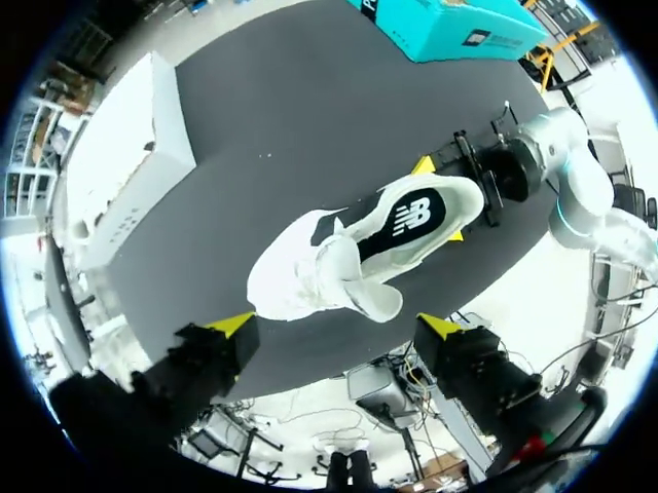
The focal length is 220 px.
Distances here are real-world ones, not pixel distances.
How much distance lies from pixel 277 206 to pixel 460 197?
0.756 ft

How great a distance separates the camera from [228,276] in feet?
0.978

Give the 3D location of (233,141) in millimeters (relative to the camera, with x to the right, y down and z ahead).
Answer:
(-151, -153, 278)

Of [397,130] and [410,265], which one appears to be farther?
[397,130]

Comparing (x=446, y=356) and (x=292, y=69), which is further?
(x=292, y=69)

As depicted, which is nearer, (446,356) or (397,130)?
(446,356)

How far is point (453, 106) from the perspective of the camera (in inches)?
10.68

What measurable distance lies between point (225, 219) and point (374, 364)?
101.1cm

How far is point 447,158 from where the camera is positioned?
0.768 feet

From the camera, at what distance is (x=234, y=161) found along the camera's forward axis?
282 mm

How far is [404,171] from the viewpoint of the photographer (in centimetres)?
28.3

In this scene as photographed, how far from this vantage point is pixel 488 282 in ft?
0.988

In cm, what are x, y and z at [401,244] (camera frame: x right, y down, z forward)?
(8.2, 0.3, 25.2)

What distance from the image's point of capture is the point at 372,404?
79.5 centimetres

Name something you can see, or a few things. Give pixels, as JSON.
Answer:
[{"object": "sneaker", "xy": [349, 258]}]

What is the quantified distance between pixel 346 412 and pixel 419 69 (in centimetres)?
176.1

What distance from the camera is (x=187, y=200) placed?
0.286 meters

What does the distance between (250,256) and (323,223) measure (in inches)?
4.95
